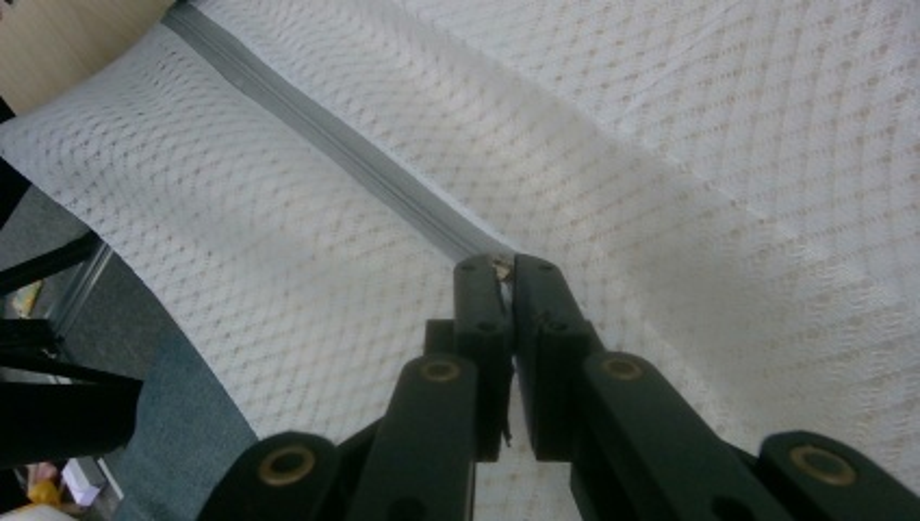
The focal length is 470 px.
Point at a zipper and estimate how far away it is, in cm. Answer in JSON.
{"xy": [448, 229], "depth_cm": 15.5}
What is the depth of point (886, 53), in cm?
11.9
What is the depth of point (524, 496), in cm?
11.6
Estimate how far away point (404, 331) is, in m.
0.152
